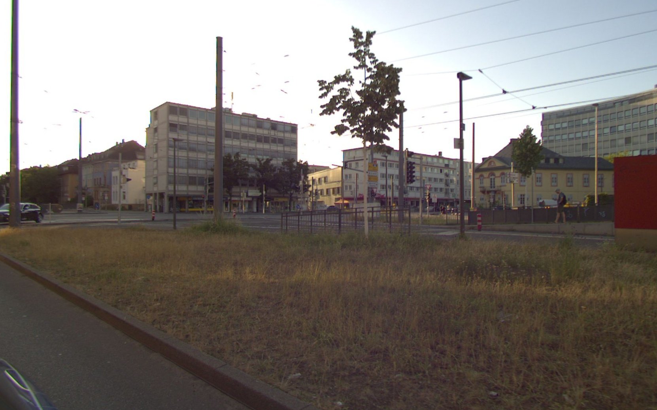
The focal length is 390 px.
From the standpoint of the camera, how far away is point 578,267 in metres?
6.23

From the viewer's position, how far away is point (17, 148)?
2229 centimetres

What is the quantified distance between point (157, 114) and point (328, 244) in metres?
73.9

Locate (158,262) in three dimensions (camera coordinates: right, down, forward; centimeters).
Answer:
(-419, 138, 994)

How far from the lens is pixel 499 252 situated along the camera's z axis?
8513 mm

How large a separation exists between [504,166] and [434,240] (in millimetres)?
75054

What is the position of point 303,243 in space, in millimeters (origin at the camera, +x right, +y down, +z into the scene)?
(-741, 1124, 11862)

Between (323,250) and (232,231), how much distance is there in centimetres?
770

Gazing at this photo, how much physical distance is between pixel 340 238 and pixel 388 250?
7.51ft

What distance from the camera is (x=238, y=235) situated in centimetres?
1618

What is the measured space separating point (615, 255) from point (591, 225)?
10269mm

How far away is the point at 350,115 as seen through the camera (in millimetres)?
11666

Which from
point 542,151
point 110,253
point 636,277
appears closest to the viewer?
point 636,277

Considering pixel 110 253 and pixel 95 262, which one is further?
pixel 110 253

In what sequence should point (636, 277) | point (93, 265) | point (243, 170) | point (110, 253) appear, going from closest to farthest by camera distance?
1. point (636, 277)
2. point (93, 265)
3. point (110, 253)
4. point (243, 170)

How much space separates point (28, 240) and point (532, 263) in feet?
51.9

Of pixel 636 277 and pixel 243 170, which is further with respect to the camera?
pixel 243 170

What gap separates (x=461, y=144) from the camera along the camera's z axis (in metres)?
10.9

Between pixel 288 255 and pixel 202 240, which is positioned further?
pixel 202 240

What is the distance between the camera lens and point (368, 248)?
9.97m

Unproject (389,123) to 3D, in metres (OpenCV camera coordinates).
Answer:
(1.73, -2.22, 10.96)

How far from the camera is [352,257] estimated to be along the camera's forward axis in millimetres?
9214

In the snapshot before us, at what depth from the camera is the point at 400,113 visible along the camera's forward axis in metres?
11.2
